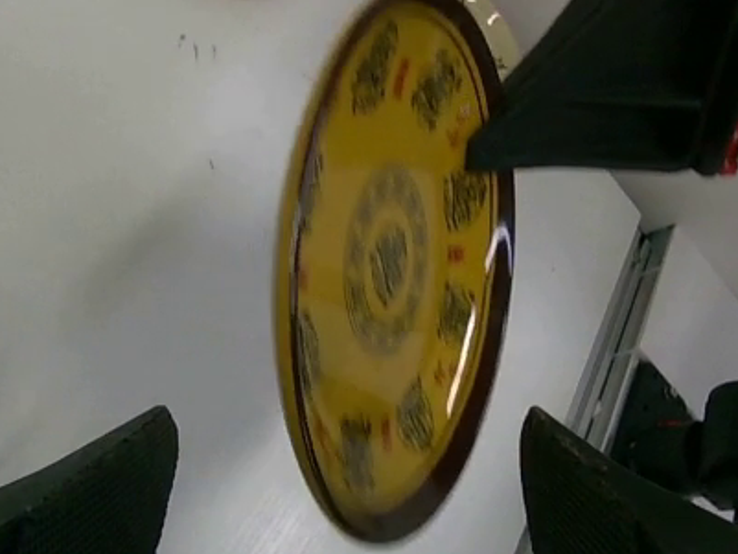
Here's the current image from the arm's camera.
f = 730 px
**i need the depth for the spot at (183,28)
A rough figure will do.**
around 486 mm

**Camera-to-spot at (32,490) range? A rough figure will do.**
around 97 mm

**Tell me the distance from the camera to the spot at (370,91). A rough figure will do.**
around 211 mm

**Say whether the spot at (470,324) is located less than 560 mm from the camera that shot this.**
yes

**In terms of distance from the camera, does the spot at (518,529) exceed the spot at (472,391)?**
yes

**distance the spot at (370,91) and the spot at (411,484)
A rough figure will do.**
around 118 mm

